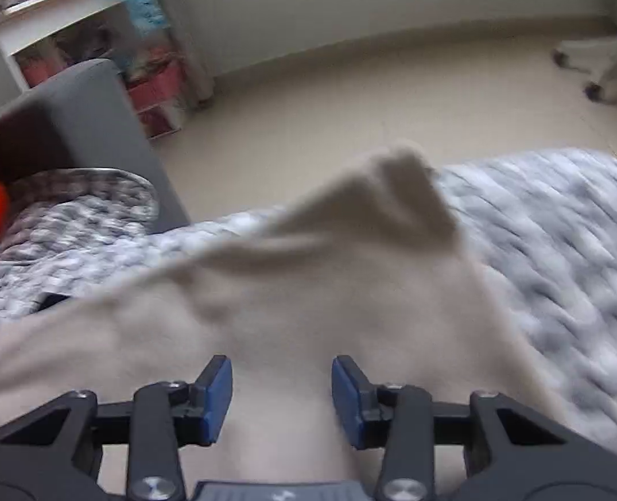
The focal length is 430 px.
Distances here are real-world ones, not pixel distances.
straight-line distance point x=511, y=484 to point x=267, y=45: 200.3 centimeters
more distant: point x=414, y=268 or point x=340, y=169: point x=340, y=169
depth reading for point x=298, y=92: 165.1 centimeters
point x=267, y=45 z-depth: 179.2 centimeters
